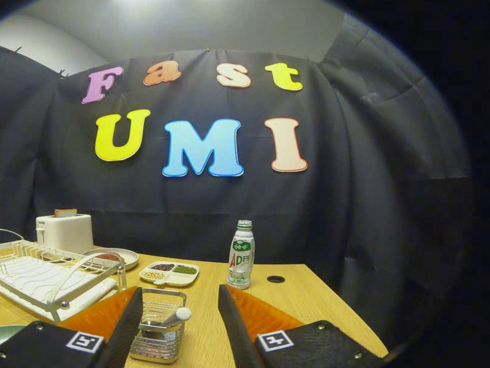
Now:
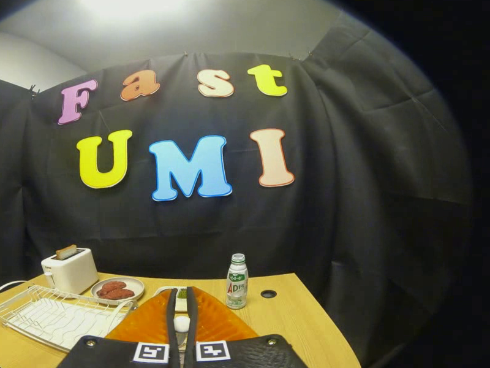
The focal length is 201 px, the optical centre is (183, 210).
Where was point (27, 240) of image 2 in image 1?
[31, 209]
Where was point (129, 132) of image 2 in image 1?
[147, 112]
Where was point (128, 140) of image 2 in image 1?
[145, 118]
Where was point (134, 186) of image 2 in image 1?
[146, 161]
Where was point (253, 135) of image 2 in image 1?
[267, 122]
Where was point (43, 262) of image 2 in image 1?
[38, 218]
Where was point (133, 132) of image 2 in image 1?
[151, 112]
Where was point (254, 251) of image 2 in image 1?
[263, 239]
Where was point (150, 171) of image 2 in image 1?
[163, 148]
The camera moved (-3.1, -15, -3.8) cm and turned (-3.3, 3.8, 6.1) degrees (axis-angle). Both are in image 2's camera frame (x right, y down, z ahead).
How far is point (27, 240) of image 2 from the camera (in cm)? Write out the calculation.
In image 1: (31, 209)
Lens distortion: too large to triangulate
Depth ≈ 92.2 cm
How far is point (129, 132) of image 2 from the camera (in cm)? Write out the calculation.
In image 1: (147, 112)
Lens distortion: too large to triangulate
Depth ≈ 83.6 cm
